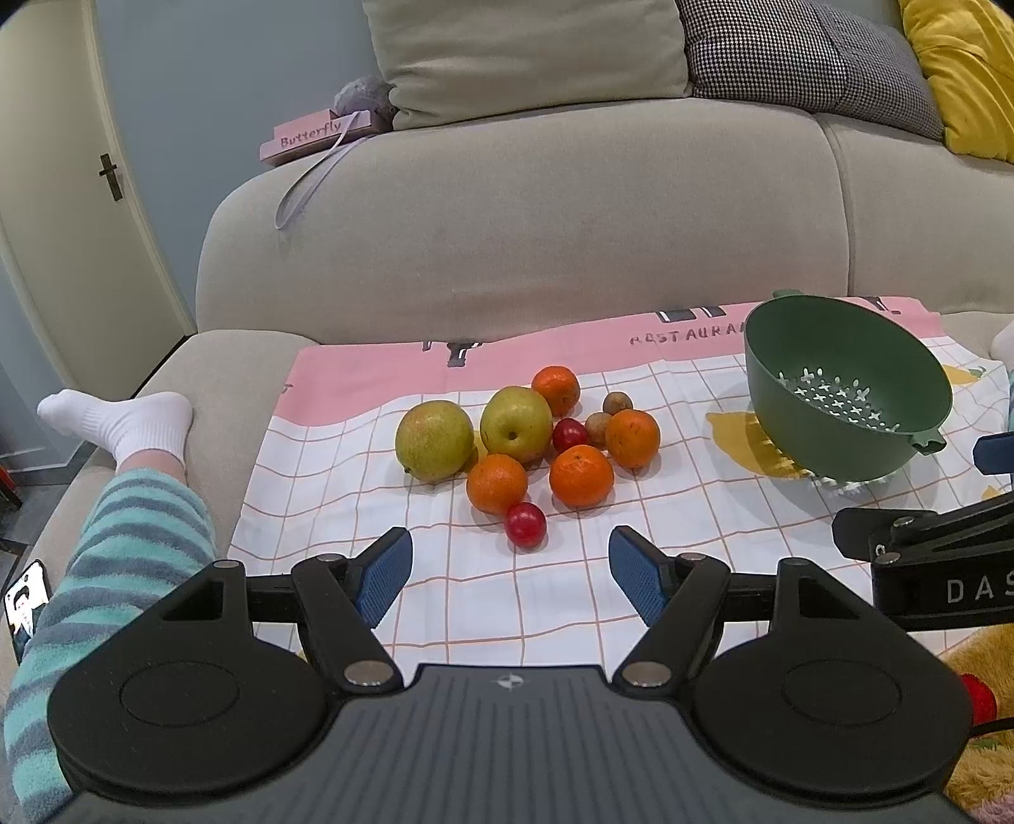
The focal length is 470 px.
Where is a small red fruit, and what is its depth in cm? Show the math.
Pixel: (526, 521)
Edges: (525, 502), (525, 549)
Apparent size = 549 - 502 = 47 px
Real size ≈ 3.3 cm
Depth = focal length * real size / apparent size = 470 * 3.3 / 47 = 33.0 cm
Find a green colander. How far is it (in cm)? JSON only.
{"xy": [850, 396], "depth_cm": 37.6}
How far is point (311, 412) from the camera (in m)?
0.509
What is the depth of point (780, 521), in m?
0.297
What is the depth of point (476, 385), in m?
0.483
